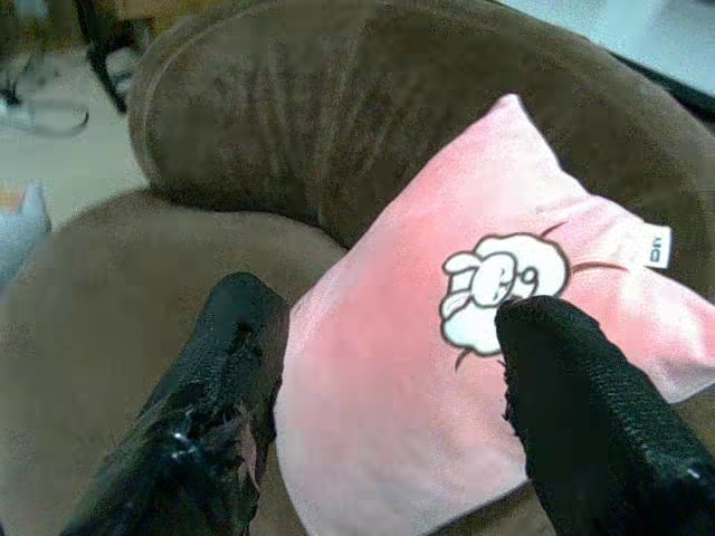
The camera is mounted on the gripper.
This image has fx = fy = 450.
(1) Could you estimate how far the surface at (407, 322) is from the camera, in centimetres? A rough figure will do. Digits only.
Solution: 33
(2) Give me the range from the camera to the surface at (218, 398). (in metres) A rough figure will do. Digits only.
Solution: 0.06
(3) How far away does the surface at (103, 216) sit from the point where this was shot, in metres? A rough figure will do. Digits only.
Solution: 0.68
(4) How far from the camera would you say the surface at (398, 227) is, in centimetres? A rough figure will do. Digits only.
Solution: 37
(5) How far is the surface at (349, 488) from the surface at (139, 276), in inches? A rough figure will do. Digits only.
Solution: 16
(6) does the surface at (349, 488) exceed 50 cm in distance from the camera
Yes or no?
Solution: No.
